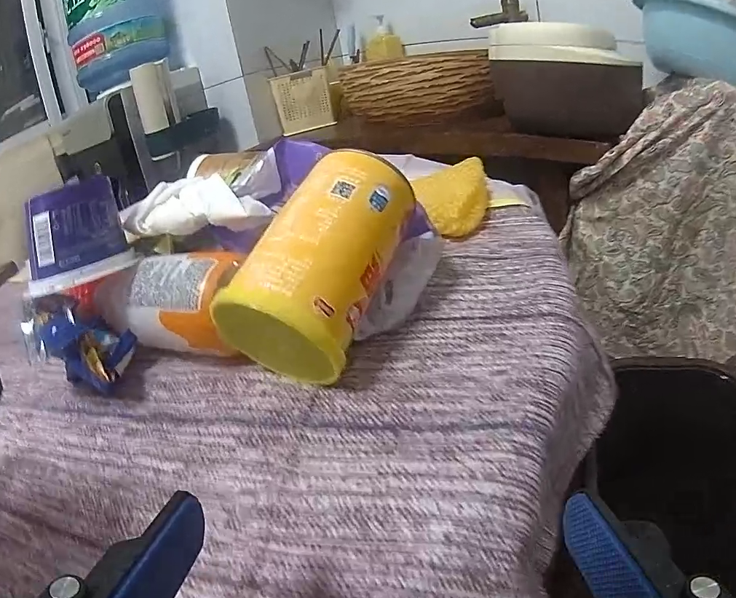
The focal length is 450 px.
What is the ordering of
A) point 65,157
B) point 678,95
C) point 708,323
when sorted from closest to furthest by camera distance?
1. point 678,95
2. point 708,323
3. point 65,157

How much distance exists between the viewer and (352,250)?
0.211m

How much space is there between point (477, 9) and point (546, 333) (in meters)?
1.079

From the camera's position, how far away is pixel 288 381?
9.21 inches

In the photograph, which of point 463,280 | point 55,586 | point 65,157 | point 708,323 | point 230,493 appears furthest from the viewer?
point 65,157

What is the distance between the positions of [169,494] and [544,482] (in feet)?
0.566

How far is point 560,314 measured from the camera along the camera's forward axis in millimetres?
245

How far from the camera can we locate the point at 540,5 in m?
0.869

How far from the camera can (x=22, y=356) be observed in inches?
12.95

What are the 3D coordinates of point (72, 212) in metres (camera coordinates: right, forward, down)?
(-0.179, 0.227, -0.060)

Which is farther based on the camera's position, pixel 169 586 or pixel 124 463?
pixel 124 463

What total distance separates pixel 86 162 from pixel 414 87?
858 millimetres

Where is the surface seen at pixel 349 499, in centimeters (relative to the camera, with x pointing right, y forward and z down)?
(-0.8, 16.4, 7.8)

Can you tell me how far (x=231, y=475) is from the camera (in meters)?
0.184

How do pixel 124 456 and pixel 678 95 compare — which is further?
pixel 678 95

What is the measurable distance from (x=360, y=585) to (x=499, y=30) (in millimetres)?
723

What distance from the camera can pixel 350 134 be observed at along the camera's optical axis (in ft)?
2.885

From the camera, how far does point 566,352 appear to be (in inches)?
8.71

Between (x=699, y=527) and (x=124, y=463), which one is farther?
(x=699, y=527)

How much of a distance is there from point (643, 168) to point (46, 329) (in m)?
0.717

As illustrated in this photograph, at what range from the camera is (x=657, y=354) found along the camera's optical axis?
26.69 inches

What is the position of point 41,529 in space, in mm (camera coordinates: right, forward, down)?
(-172, 163, 110)

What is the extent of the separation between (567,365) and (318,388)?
131 millimetres
